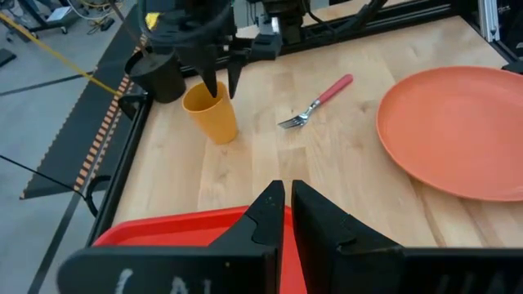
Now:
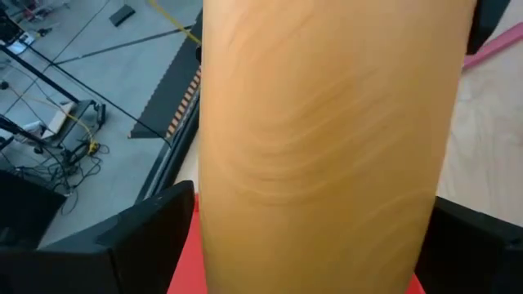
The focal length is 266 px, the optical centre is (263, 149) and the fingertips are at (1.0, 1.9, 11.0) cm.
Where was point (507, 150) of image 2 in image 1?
[347, 151]
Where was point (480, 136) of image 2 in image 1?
[332, 143]
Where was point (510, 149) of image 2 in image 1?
[348, 150]
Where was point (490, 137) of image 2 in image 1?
[338, 143]
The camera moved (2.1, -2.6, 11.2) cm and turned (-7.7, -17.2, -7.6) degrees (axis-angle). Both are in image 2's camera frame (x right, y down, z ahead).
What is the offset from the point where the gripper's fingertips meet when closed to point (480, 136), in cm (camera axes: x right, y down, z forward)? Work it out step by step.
Same point in image 1: (332, 143)
Lens distortion: small
Without the rotation = (332, 143) rotated by (7.7, 17.2, 7.6) degrees = (432, 120)
Disparity in x = 432 - 480 = -48 px
Pixels from centre = 432 - 263 = 169 px
Depth = (focal length * move right - pixels from centre * move ahead) / disparity = (266 * 2.1 - 169 * 11.2) / (-48) = (558.6 - 1892.8) / (-48) = -1334.2 / (-48) = 27.8 cm
Right of the camera ~ 23.1 cm
Down from the camera ~ -1.4 cm
From the fingertips = (right, down, depth) - fingertips = (23.1, -1.4, 27.8) - (1.0, 1.9, 11.0) = (22.1, -3.3, 16.8) cm
Would the fingertips close on that exact spot? no
